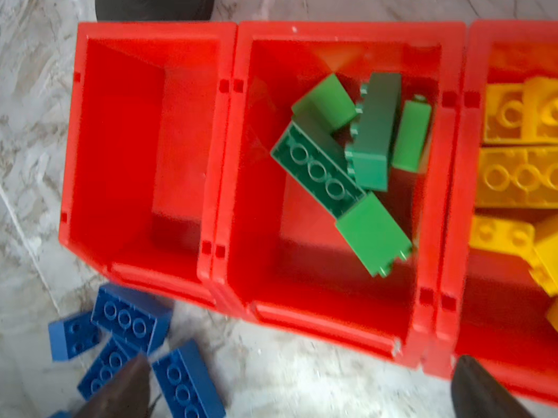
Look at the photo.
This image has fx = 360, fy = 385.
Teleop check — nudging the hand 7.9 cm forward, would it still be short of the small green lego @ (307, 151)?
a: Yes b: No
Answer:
a: Yes
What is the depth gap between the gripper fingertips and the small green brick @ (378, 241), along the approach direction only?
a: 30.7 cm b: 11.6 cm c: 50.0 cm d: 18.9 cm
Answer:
b: 11.6 cm
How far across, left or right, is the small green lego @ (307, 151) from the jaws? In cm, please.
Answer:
0.6 cm to the right.
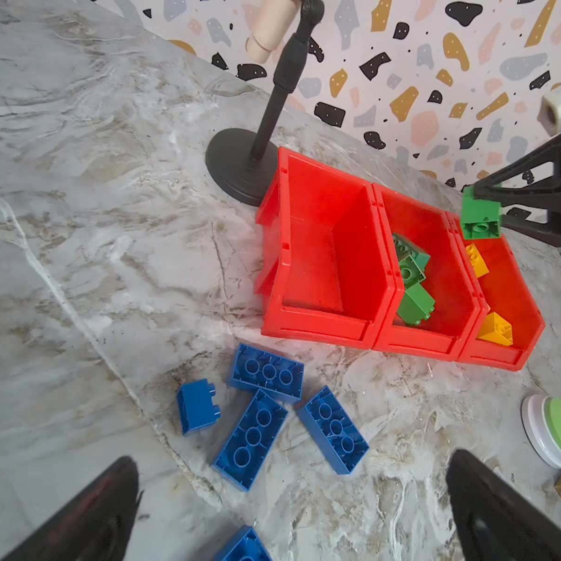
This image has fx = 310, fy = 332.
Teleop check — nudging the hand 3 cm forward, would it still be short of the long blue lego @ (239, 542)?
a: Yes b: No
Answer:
a: Yes
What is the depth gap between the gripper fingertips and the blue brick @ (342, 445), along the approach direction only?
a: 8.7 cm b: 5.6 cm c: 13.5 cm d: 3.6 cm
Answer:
c: 13.5 cm
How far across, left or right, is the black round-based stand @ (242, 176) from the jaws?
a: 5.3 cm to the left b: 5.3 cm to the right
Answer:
a: 5.3 cm to the left
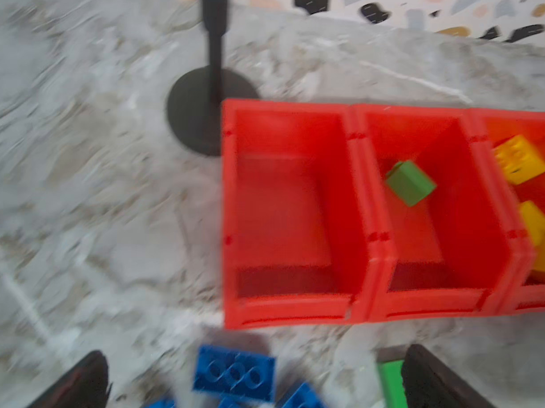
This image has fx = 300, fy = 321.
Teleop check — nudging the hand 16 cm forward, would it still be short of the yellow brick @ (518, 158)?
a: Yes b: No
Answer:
a: Yes
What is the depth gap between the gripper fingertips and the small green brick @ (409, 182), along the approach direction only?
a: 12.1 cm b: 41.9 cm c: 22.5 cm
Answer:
c: 22.5 cm
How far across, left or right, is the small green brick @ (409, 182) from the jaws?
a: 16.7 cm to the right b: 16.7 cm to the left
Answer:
a: 16.7 cm to the right
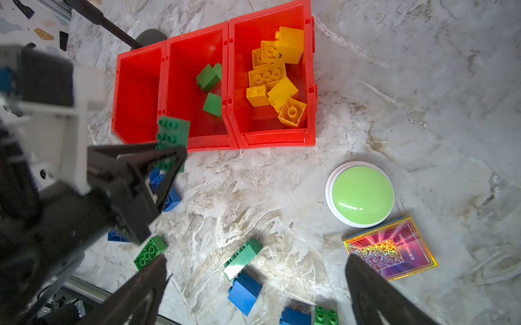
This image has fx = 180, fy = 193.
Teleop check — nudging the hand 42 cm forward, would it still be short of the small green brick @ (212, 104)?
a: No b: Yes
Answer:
a: No
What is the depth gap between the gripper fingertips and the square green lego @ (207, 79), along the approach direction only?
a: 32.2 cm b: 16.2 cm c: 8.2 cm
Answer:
a: 32.2 cm
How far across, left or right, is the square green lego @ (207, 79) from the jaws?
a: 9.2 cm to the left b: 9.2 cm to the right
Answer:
a: 9.2 cm to the left
